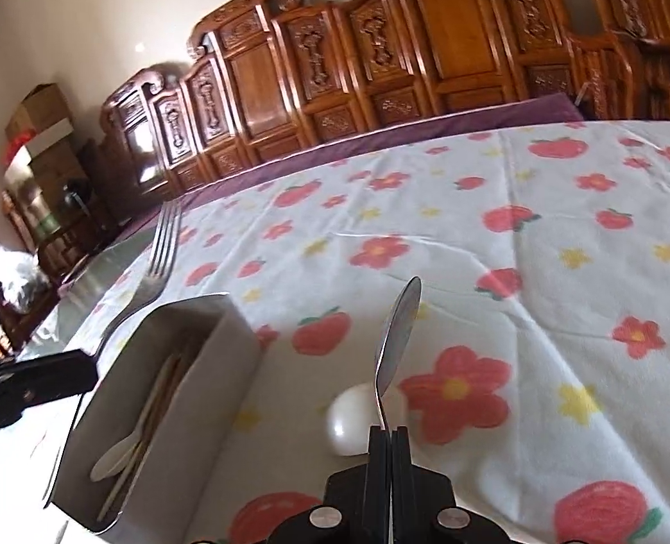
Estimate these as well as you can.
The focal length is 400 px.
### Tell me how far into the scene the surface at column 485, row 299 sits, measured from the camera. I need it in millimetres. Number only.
265

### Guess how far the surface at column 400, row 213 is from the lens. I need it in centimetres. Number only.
41.7

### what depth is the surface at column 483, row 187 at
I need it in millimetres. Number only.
403

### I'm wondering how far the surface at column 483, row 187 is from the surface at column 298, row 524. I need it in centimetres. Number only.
40.1

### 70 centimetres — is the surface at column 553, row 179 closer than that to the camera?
Yes.

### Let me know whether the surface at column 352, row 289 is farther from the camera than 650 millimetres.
No.

